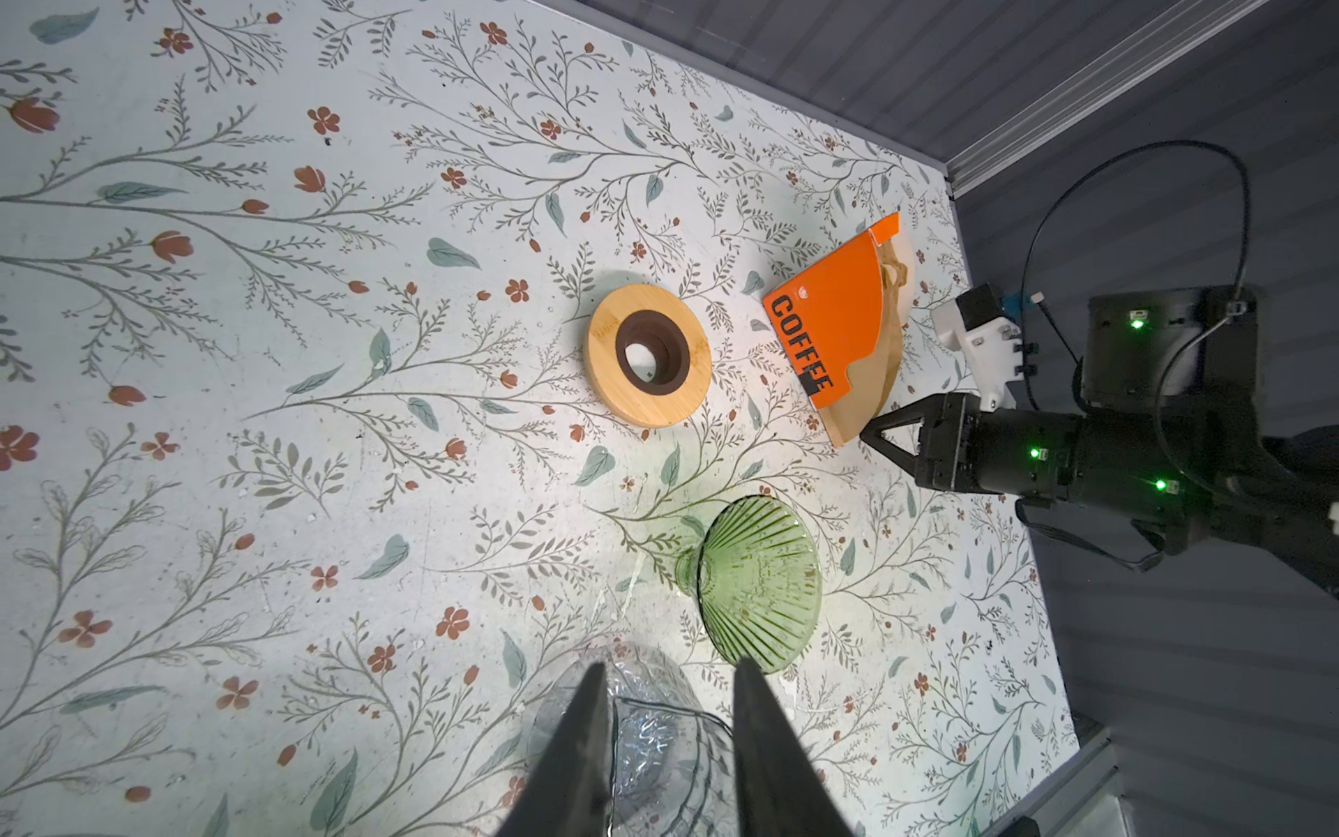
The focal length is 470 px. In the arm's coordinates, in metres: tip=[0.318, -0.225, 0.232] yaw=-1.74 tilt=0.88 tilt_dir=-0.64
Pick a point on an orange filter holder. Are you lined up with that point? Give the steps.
Orange filter holder: pixel (833, 319)
Spot straight below the gripper: (487, 611)
Gap right in the picture ≈ 0.242 m
Gap up in the picture ≈ 0.207 m
Picture right, in the arm's axes = (cos(yaw), sin(yaw)) = (cos(-1.74), sin(-1.74)) = (-0.168, -0.986)
Picture up, in the arm's axes = (-sin(yaw), cos(yaw)) = (0.986, -0.168)
Move = gap right * picture right + gap up * picture up = 0.242 * (-0.168, -0.986) + 0.207 * (0.986, -0.168) = (0.163, -0.273) m
Goal = tip + move = (0.318, -0.225) + (0.163, -0.273) = (0.481, -0.498) m
Length of the move = sqrt(0.163^2 + (-0.273)^2) = 0.318 m
Lined up (within 0.02 m)? 0.318 >= 0.02, so no
